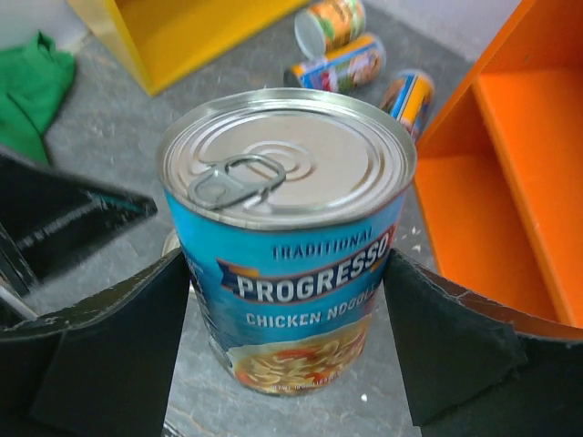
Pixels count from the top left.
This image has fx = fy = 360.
From this vantage point, how far off is the point at <417, 76> in m? Round it. Just the number. -> 0.50
Which is further into the scene, the point at <469, 265> or the point at <47, 409>? -> point at <469, 265>
What's nearer the camera in this picture, the point at <448, 171> or the point at <555, 32>? -> point at <555, 32>
Say the depth of the point at <574, 316>. [m] Round it. Just the number. -> 0.27
Length of the straight line joining the point at <127, 186> and the point at <574, 316> in m? Round it. Just the number. -> 0.51
What depth would a depth sensor at the camera report for the point at <127, 186> in m? Round it. Just the number. -> 0.49
